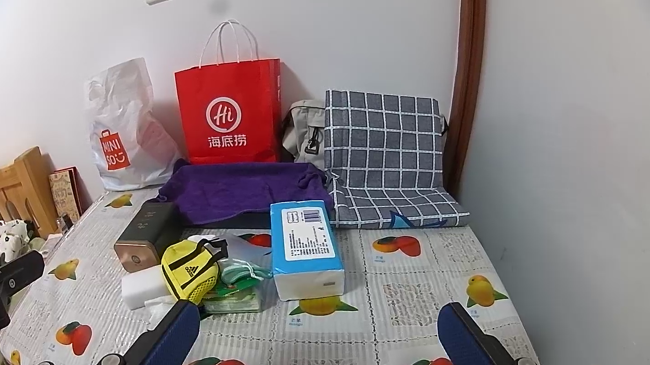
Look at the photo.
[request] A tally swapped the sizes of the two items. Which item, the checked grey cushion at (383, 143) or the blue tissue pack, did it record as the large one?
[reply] the blue tissue pack
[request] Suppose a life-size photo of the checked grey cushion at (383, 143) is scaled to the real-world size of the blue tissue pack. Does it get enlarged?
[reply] no
